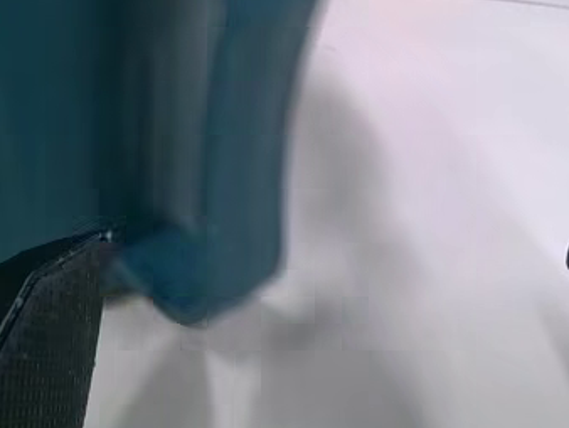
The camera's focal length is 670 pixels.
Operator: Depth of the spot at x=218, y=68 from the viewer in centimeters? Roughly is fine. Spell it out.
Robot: nine centimetres
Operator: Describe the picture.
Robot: A blurry close-up shows a dark blue-teal object beside a black, textured gripper finger, over a white surface with soft grey shadows.
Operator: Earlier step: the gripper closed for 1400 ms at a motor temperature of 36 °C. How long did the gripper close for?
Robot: 1400 ms
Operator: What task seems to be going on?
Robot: The gripper seems to be holding or handling a blue object above a white surface, though the exact task isn't clear.
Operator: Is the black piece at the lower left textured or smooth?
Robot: Textured
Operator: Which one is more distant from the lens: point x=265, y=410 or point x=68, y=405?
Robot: point x=265, y=410
